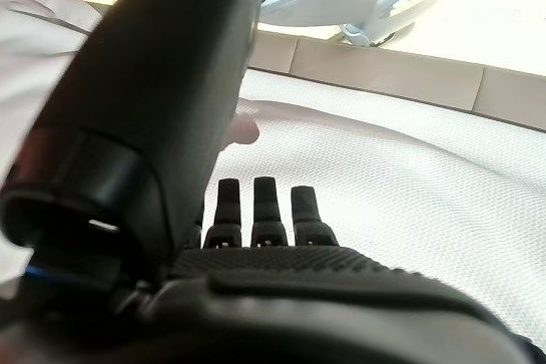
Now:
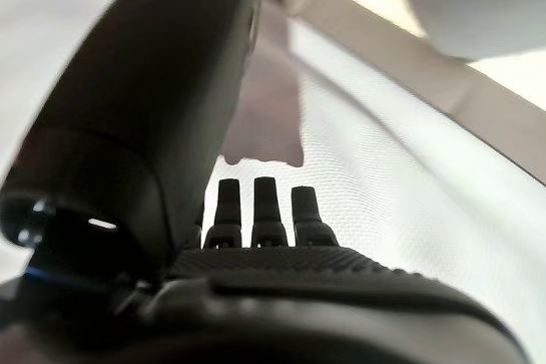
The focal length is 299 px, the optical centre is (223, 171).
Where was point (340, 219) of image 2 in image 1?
[454, 257]
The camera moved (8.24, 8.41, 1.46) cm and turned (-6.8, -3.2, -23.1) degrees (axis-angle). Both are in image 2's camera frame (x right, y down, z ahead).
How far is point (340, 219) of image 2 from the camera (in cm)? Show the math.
In image 1: (454, 257)
Lens distortion: small
With the camera's turn undone = (454, 257) rotated by (6.8, 3.2, 23.1) degrees = (424, 309)
Parallax in y = 309 - 219 = 90 px
Pixels from centre = 309 - 171 = 138 px
Depth = (focal length * move down - pixels from centre * move ahead) / parallax = (299 * 8.41 - 138 * 1.46) / 90 = (2514.59 - 201.48) / 90 = 2313.11 / 90 = 25.7 cm
